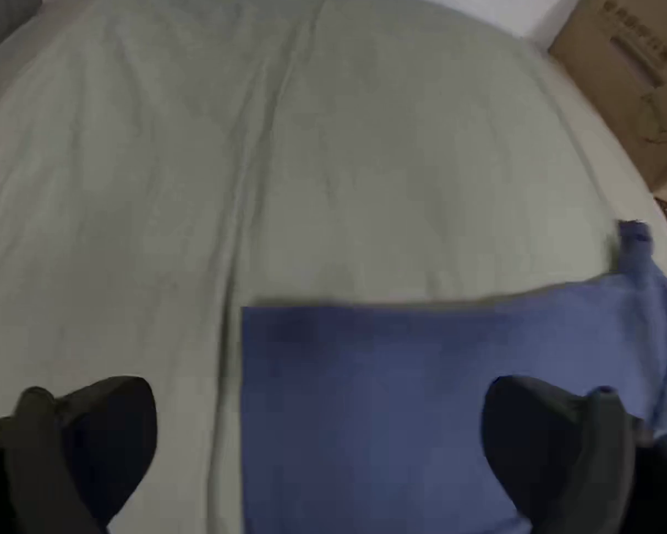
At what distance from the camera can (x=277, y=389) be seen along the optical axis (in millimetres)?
173

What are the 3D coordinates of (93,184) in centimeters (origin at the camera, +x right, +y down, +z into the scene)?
(-19.2, -6.2, 19.6)

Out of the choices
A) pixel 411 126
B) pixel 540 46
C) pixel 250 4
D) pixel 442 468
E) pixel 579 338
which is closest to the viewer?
pixel 442 468

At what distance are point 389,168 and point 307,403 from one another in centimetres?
20.4

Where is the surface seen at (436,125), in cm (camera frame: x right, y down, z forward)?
(11.7, -15.6, 31.6)

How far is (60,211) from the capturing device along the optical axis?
180 mm

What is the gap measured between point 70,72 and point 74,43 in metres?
0.099

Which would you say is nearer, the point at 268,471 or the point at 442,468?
the point at 268,471

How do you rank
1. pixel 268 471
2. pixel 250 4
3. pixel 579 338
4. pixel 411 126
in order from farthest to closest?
1. pixel 250 4
2. pixel 411 126
3. pixel 579 338
4. pixel 268 471

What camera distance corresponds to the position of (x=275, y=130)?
25.8 cm

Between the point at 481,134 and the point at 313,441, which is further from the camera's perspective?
the point at 481,134

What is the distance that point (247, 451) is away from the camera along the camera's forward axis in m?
0.155

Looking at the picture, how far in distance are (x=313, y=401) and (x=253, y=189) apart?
0.155m

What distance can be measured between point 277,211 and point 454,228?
0.149 metres

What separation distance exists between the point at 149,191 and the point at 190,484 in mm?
202

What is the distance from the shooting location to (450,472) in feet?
0.568

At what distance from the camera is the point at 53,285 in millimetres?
160

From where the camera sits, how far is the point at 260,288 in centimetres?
19.8

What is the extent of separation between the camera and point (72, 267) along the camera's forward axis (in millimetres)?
169

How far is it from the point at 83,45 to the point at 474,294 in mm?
562

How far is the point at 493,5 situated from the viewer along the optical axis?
0.600 meters

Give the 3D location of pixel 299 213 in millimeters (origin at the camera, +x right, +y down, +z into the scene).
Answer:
(-25, -39, 227)

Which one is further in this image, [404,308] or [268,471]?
[404,308]
